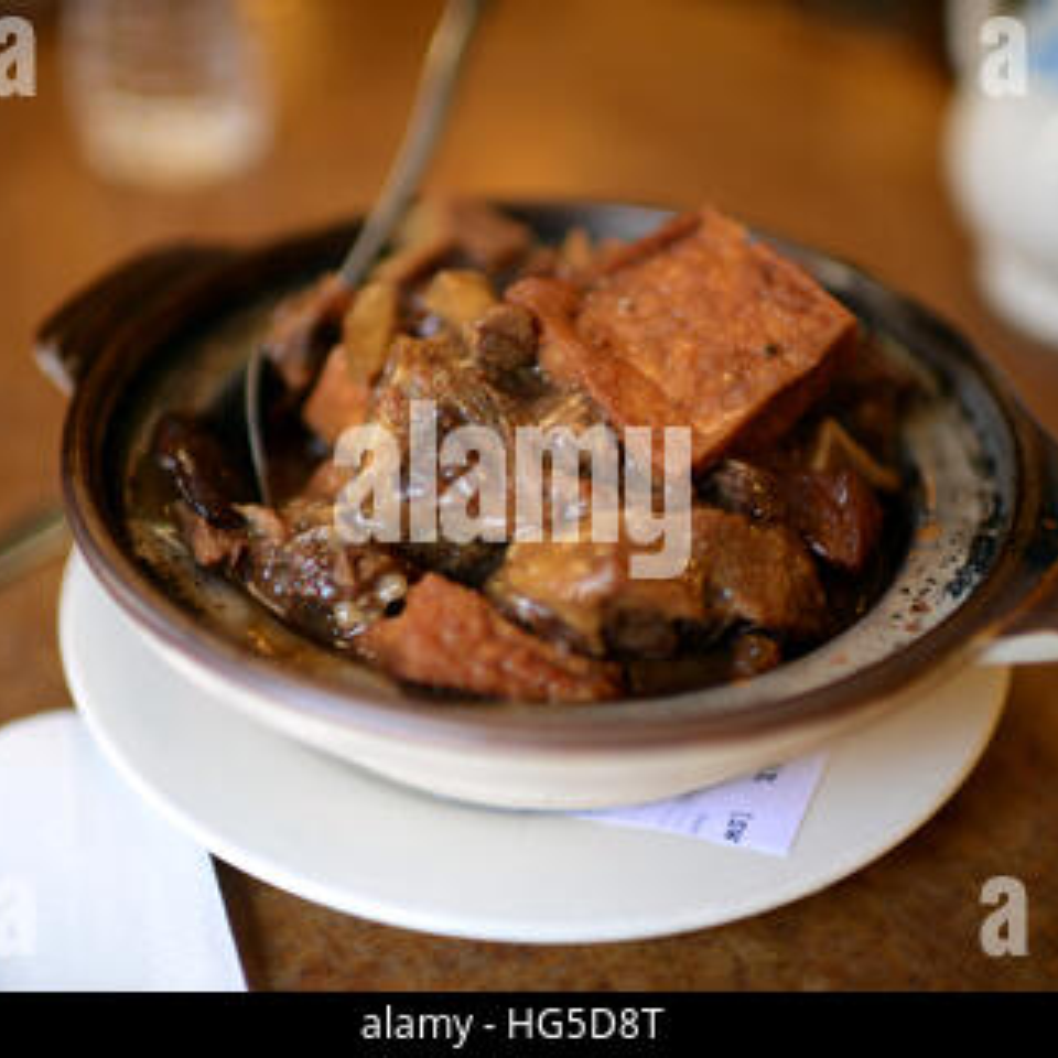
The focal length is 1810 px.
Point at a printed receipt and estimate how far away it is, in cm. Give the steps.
Pixel: (732, 808)
Edges: (576, 814), (811, 798)
Size in pixels = sqrt((811 - 576)^2 + (814 - 798)^2) = 236 px
True size ≈ 5.5 cm
Distance from the camera = focal length * true size / size in pixels = 1810 * 5.5 / 236 = 42.2 cm
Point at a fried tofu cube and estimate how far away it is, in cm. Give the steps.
Pixel: (692, 335)
Edges: (507, 295), (851, 345)
Size in pixels = sqrt((851 - 507)^2 + (345 - 295)^2) = 348 px
True size ≈ 8.6 cm
Distance from the camera = focal length * true size / size in pixels = 1810 * 8.6 / 348 = 44.7 cm
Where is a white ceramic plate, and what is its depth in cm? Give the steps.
Pixel: (490, 848)
Edges: (107, 755), (907, 834)
Size in pixels = sqrt((907 - 107)^2 + (834 - 755)^2) = 804 px
True size ≈ 18.5 cm
Distance from the camera = focal length * true size / size in pixels = 1810 * 18.5 / 804 = 41.6 cm
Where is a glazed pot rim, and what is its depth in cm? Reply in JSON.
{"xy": [606, 715], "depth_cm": 38.1}
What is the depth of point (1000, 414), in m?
0.46
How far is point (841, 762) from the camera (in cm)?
43.6
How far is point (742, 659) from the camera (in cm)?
41.4
